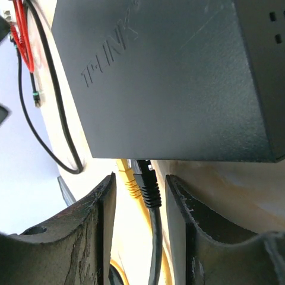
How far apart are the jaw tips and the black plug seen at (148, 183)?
5 mm.
